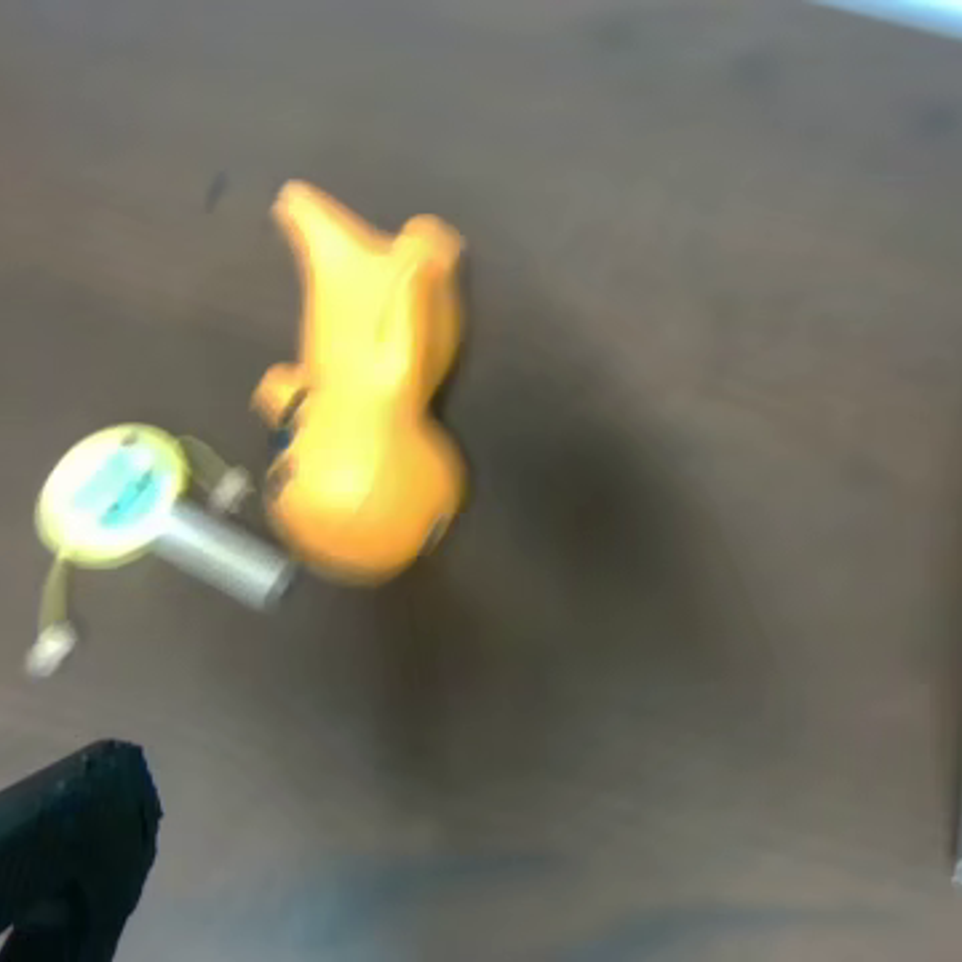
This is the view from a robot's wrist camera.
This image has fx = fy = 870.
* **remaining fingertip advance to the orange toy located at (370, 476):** 18.9 cm
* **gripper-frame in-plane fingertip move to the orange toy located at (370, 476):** left by 6.0 cm and down by 5.3 cm
